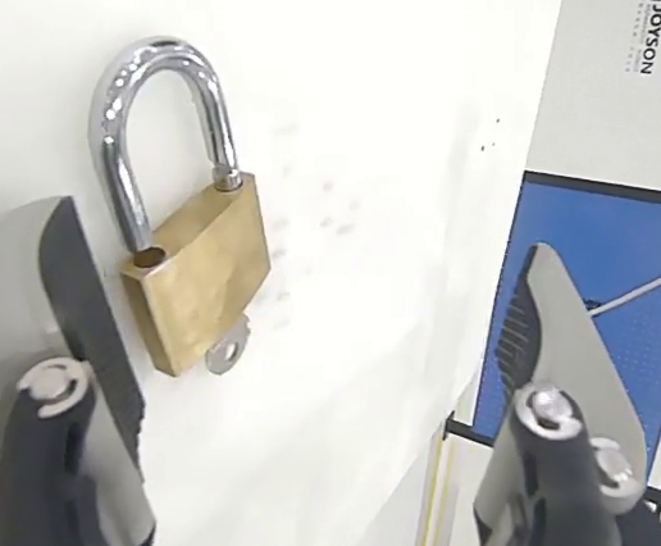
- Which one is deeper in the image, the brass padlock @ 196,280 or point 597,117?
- Point 597,117.
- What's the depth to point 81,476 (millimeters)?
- About 81 millimeters.
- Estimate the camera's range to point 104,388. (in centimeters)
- About 9.6 centimeters.
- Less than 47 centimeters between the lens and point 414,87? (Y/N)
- Y.
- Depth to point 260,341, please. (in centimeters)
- About 21.5 centimeters.
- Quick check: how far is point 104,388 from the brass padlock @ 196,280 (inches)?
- About 2.3 inches.
